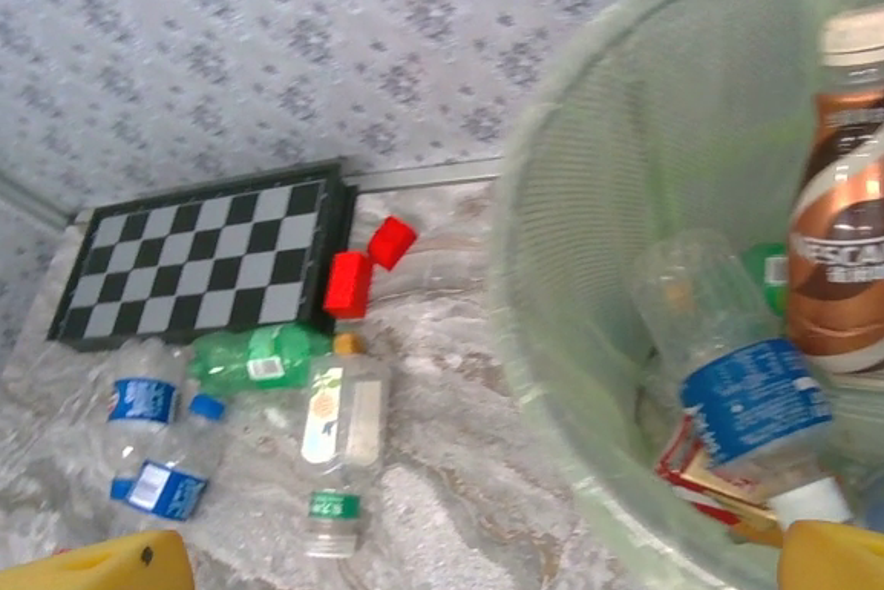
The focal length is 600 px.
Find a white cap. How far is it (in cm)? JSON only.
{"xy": [869, 36], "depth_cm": 23.5}
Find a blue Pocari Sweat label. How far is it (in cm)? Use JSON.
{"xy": [757, 396], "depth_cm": 28.3}
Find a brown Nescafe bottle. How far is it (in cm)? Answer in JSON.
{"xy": [855, 252], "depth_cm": 26.6}
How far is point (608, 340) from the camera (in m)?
0.344
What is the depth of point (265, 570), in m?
0.517
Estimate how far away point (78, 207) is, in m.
0.852
